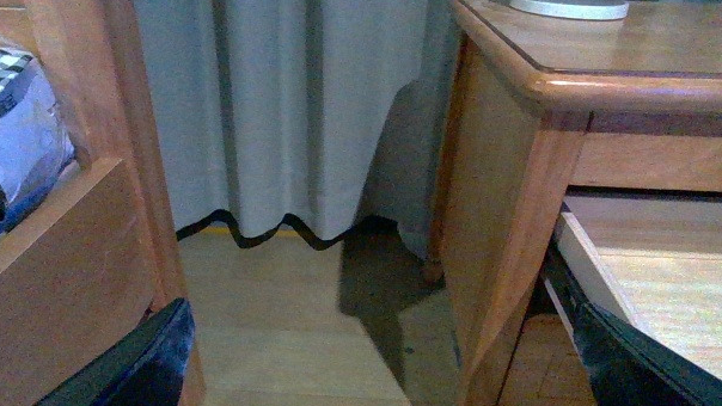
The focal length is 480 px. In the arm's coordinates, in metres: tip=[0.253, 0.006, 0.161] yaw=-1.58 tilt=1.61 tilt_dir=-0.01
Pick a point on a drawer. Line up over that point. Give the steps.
Drawer: at (643, 254)
Where the gripper would land: below the image
Offset right in the image ≈ 0.237 m
Offset up in the image ≈ 0.238 m
Image right, in the arm's axes = (cos(yaw), sin(yaw)) = (cos(-1.58), sin(-1.58)) = (-0.009, -1.000)
Image up, in the arm's axes = (-sin(yaw), cos(yaw)) = (1.000, -0.009)
Move = offset right × image right + offset up × image up = 0.237 × (-0.009, -1.000) + 0.238 × (1.000, -0.009) = (0.236, -0.239) m
New position = tip + move = (0.253, 0.006) + (0.236, -0.239) = (0.489, -0.233) m
Length of the move = √(0.236² + (-0.239)²) = 0.336 m
Lined up before the move (within 0.02 m)? 0.336 ≥ 0.02, so no
